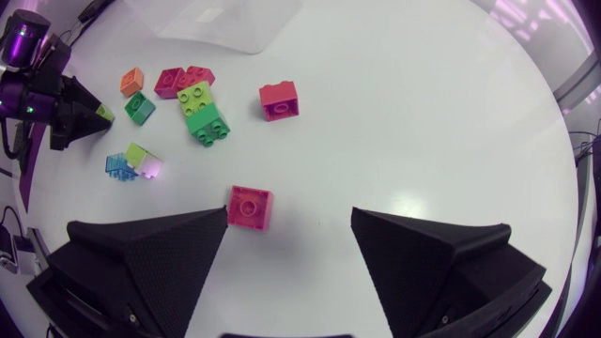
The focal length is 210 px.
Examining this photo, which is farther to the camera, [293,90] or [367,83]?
[367,83]

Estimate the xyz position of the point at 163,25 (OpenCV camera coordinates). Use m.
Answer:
(-0.205, -0.212, 0.247)

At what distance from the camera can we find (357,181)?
181mm

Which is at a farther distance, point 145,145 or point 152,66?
point 152,66

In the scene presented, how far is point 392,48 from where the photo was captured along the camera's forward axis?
22.6 cm

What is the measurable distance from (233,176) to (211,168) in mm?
25

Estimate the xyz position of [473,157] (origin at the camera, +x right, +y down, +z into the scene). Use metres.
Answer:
(0.205, -0.001, 0.176)

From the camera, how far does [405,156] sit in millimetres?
184

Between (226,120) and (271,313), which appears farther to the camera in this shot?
(226,120)

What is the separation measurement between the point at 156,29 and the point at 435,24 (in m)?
0.465

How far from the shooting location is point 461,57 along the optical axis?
219 mm

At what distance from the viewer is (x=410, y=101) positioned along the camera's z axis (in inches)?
7.90

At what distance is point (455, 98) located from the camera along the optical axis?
0.199 meters

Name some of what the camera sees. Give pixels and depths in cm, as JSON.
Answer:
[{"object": "red brick", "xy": [251, 207], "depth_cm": 16.7}]

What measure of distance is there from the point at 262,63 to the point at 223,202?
0.521ft

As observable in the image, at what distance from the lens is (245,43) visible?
0.220 meters

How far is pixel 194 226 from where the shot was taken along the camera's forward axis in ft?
0.239

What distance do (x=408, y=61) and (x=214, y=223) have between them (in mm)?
267
